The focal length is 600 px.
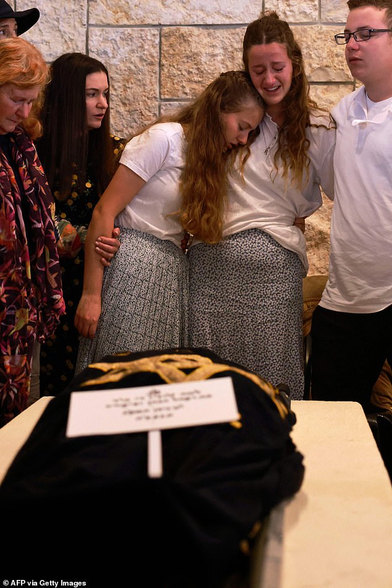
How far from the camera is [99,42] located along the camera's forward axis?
3.04m

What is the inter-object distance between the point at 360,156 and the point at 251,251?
48cm

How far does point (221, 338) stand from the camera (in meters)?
2.13

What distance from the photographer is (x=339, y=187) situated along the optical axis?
2.05 meters

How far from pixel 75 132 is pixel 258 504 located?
170 centimetres

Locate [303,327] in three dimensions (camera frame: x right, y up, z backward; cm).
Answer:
(44, -14, -246)

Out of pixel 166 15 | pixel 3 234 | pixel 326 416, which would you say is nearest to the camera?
pixel 326 416

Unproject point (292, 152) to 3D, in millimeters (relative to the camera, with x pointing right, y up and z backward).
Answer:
(340, 498, -2104)

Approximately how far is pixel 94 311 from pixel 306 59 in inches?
69.7

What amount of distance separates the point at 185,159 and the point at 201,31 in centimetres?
121

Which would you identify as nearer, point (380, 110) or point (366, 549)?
point (366, 549)

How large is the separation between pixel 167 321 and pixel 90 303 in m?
0.27

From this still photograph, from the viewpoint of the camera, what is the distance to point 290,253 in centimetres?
214

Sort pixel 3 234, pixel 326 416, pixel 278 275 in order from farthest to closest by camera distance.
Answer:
pixel 278 275, pixel 3 234, pixel 326 416

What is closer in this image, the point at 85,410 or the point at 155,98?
the point at 85,410

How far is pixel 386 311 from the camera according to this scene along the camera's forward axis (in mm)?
2010

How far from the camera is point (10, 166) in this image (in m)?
1.84

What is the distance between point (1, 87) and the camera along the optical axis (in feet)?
5.58

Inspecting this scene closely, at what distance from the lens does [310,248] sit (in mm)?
3023

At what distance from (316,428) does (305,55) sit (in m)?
2.21

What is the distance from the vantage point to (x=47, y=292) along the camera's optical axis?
1.93 metres

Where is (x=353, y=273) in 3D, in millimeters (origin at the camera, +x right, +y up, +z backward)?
(540, 70, -2047)

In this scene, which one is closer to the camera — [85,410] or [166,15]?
[85,410]
